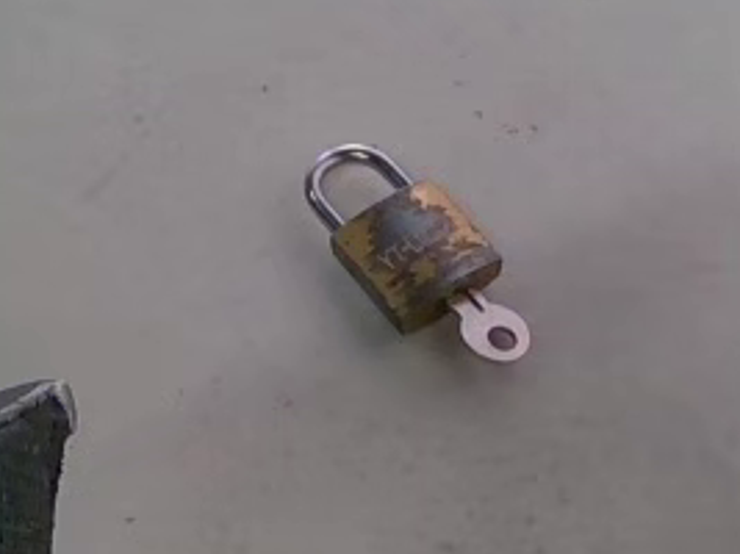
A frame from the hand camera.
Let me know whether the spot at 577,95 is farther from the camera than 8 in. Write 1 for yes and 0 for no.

1

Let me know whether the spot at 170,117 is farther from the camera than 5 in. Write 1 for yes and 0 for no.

1

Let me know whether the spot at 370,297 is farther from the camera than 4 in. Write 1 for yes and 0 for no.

1

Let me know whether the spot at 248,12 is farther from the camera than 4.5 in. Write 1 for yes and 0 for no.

1

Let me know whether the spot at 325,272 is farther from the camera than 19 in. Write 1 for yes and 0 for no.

0

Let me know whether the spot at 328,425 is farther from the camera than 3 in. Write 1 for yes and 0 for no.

1

